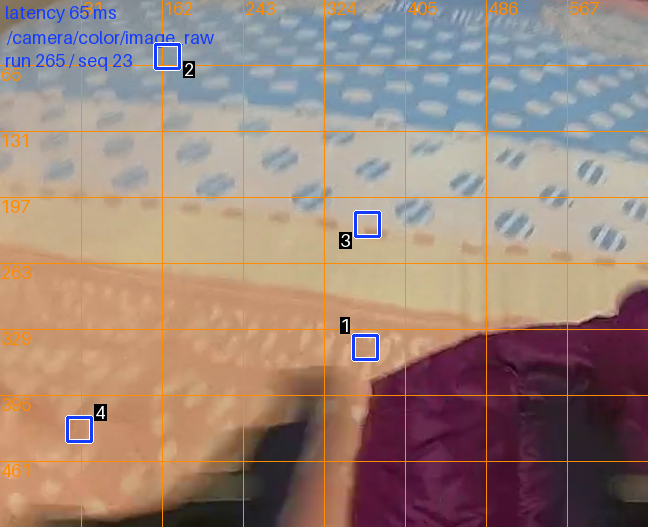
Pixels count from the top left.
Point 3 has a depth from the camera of 0.39 meters.
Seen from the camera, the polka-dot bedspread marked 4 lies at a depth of 0.26 meters.
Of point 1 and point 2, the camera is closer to point 1.
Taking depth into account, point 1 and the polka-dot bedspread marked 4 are 0.16 meters apart.
